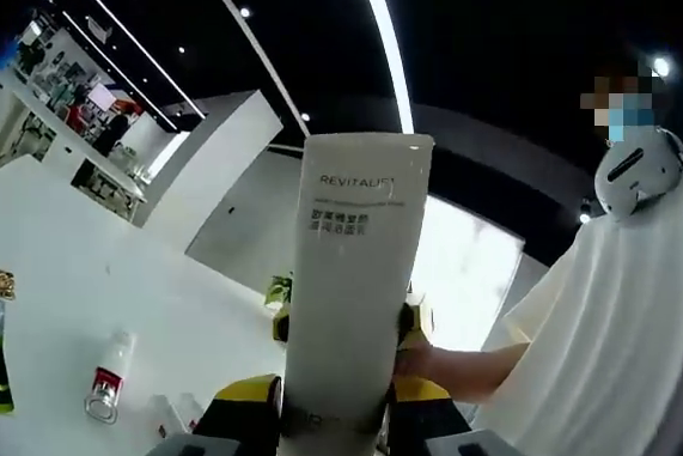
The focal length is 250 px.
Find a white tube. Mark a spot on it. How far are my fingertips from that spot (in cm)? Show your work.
Where the fingertips would meet: at (324, 357), depth ≈ 12.4 cm
White tube: at (364, 180), depth ≈ 7.3 cm
Forward = object depth − fingertip depth = 7.3 − 12.4 = -5.1 cm
Right of the fingertips ≈ 1.3 cm
Down from the fingertips ≈ -7.5 cm
Distance = √(forward² + right² + down²) = √((-5.1)² + 1.3² + (-7.5)²) = 9.2 cm
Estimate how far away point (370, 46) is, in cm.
166.2
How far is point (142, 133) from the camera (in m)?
3.91
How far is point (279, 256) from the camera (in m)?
3.03
